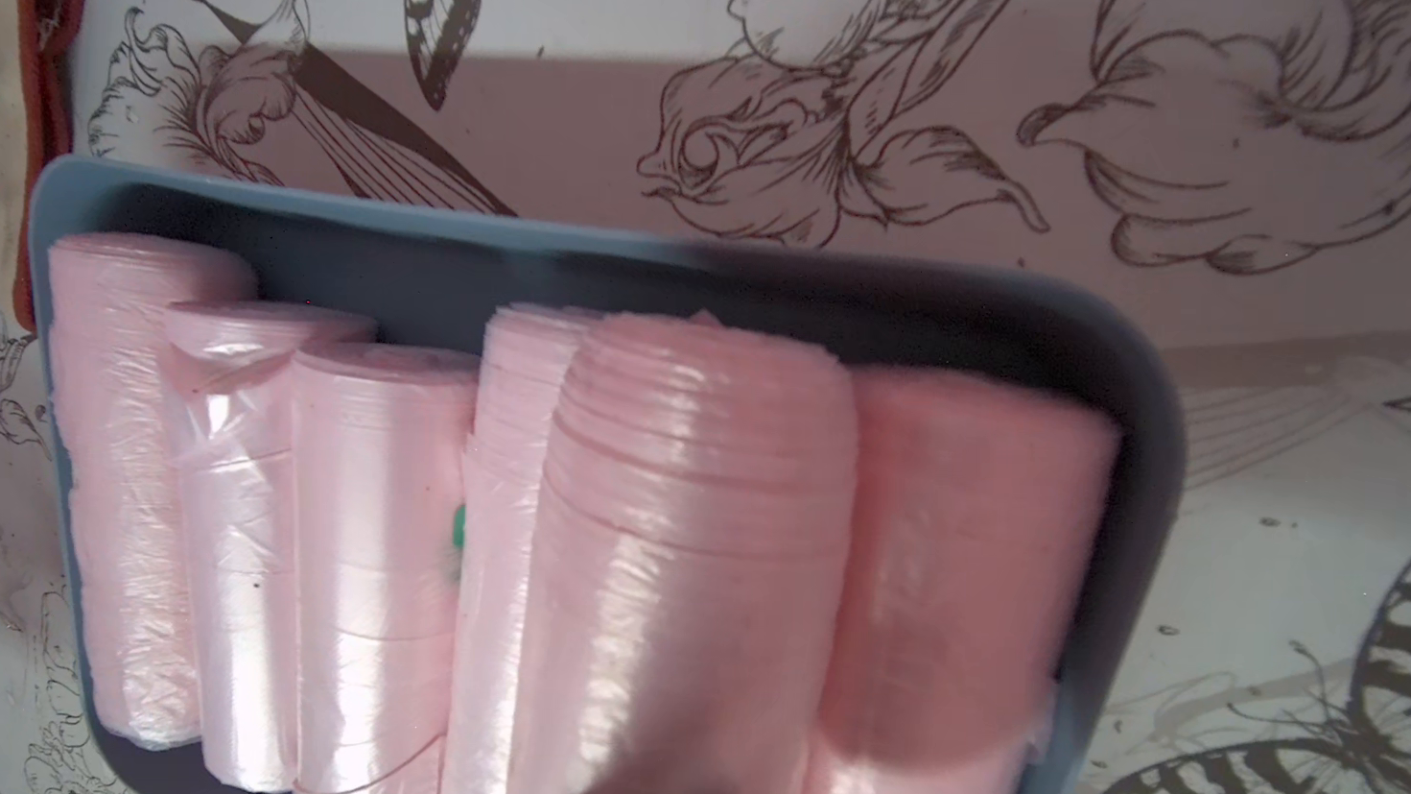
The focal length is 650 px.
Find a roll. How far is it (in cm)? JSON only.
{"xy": [118, 275], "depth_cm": 16.2}
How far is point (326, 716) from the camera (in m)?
0.158
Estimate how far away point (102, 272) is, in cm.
16.2
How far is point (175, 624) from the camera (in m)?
0.183
